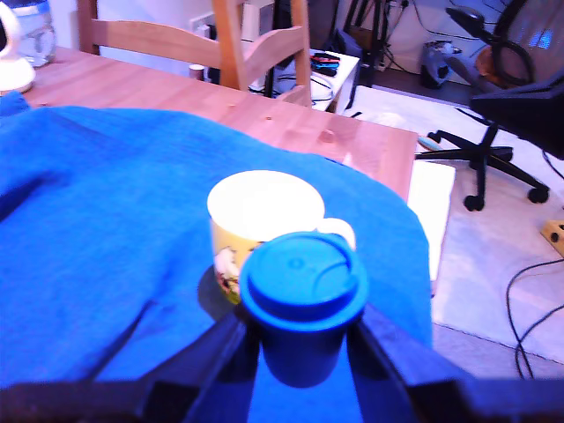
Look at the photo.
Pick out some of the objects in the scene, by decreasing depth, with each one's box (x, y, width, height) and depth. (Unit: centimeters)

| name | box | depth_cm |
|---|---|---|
| white side table | [311, 51, 49, 64] | 173.1 |
| black office chair | [417, 0, 147, 211] | 150.9 |
| wooden chair | [78, 0, 233, 107] | 68.4 |
| clear plastic container | [4, 0, 52, 68] | 58.0 |
| white mug | [0, 1, 35, 95] | 52.9 |
| blue cloth | [0, 92, 29, 26] | 44.1 |
| blue cloth | [0, 108, 431, 313] | 33.1 |
| white mug | [207, 170, 149, 133] | 28.0 |

